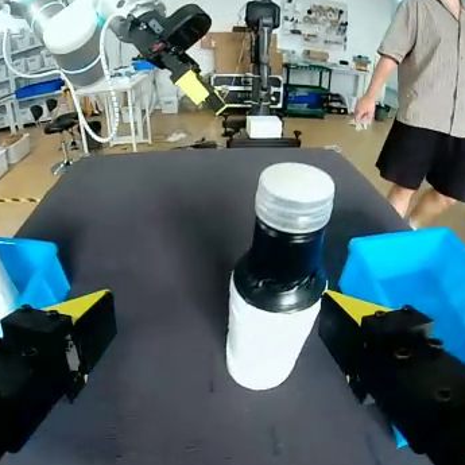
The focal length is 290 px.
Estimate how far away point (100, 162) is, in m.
0.634
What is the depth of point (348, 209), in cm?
47.7
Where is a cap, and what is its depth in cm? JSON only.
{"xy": [294, 197], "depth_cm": 12.8}
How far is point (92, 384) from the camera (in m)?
0.204
